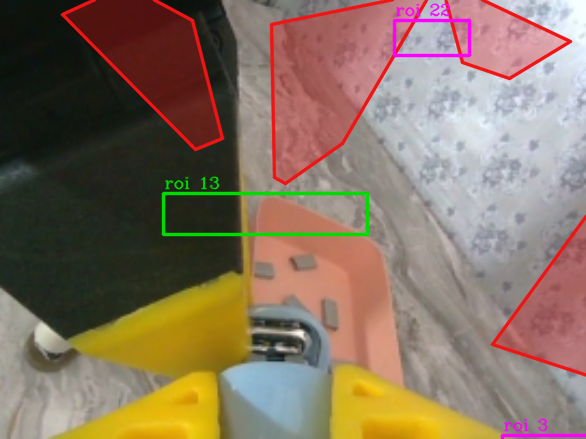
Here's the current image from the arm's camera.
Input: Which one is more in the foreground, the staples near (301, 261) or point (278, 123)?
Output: staples near (301, 261)
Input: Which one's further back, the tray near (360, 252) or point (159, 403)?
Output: tray near (360, 252)
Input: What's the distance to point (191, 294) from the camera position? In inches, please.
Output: 3.4
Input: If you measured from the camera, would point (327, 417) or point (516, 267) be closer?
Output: point (327, 417)
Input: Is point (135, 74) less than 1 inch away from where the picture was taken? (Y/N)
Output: N.
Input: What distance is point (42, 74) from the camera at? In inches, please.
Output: 3.0
